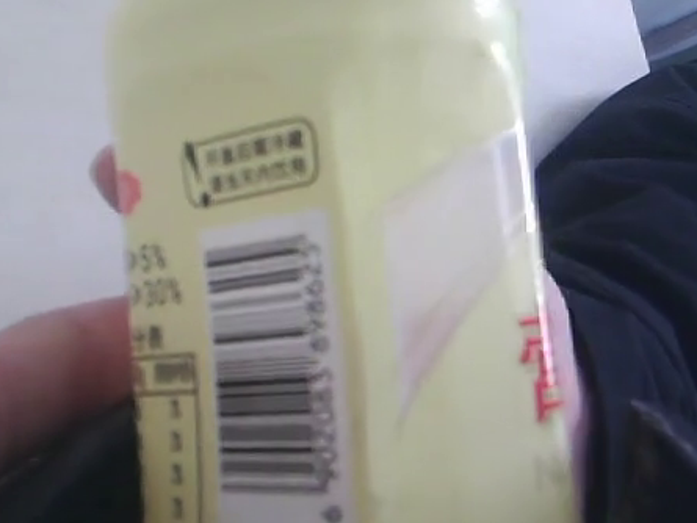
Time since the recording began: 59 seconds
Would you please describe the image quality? Blurry and soft, with some glare
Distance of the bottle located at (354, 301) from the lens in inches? 3.3 inches
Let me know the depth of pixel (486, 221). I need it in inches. 3.5 inches
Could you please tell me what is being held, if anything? A hand is holding a pale yellow container with a barcode on it.
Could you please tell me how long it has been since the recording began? 59 seconds
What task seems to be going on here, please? Showing a packaged product to the camera
